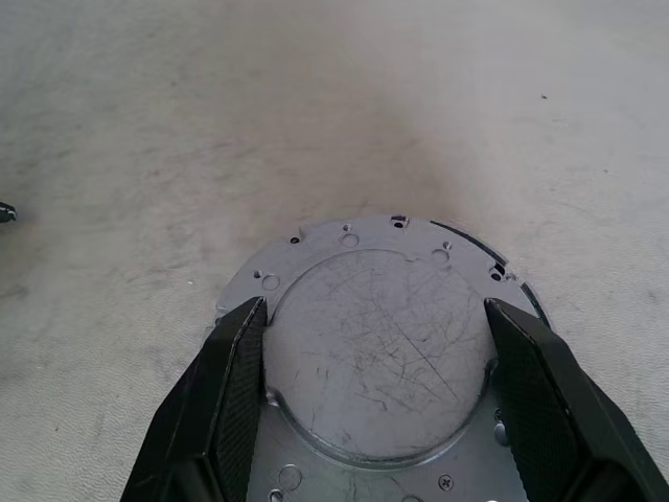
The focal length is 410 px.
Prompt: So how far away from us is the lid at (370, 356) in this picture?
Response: 9.7 cm.

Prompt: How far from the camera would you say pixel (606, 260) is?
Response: 15.4 cm.

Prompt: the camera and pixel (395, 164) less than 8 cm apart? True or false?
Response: False.

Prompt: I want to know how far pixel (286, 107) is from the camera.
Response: 21.9 cm.

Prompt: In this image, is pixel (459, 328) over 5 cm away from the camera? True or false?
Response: True.

